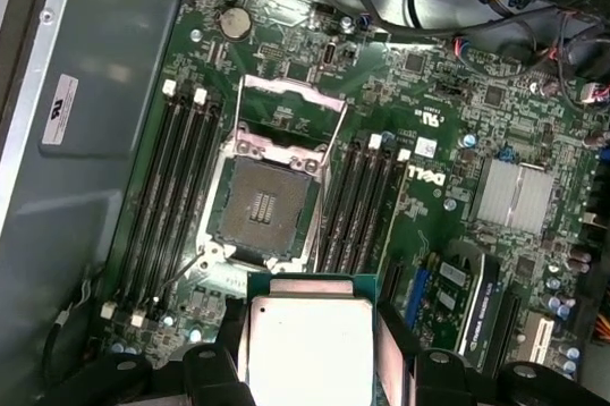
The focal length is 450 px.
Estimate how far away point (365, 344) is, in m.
0.146
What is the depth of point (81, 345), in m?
0.294
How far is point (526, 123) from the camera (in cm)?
30.3
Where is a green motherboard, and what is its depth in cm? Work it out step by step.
Location: (311, 145)
Opposite edges: (138, 156), (578, 276)
Apparent size = sqrt((578 - 138)^2 + (276 - 156)^2) = 456 px
Physical size: about 30.7 cm
Distance = focal length * physical size / apparent size = 450 * 30.7 / 456 = 30.3 cm
